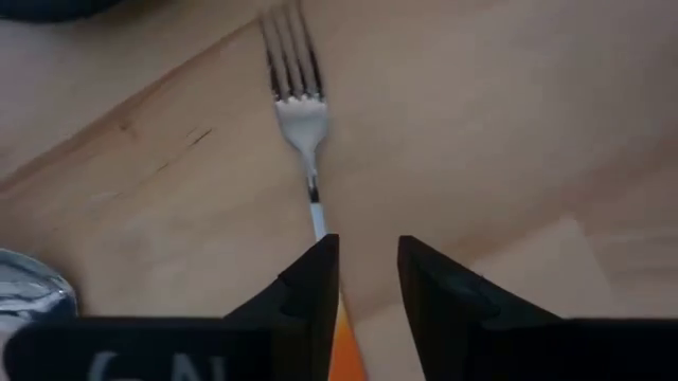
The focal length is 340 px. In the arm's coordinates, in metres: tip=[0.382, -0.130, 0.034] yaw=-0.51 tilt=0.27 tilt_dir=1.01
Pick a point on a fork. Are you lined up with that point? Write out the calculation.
Fork: at (290, 54)
Where the gripper would land: (363, 229)
Error right in the image ≈ -0.031 m
Error up in the image ≈ 0.073 m
Image right, in the arm's axes = (cos(yaw), sin(yaw)) = (cos(-0.51), sin(-0.51)) = (0.873, -0.488)
Image up, in the arm's axes = (-sin(yaw), cos(yaw)) = (0.488, 0.873)
Move = error right × image right + error up × image up = -0.031 × (0.873, -0.488) + 0.073 × (0.488, 0.873) = (0.009, 0.079) m
Goal = tip + move = (0.382, -0.130) + (0.009, 0.079) = (0.391, -0.051) m
Length of the move = √(0.009² + 0.079²) = 0.080 m
Lined up (within 0.02 m)? 0.080 ≥ 0.02, so no
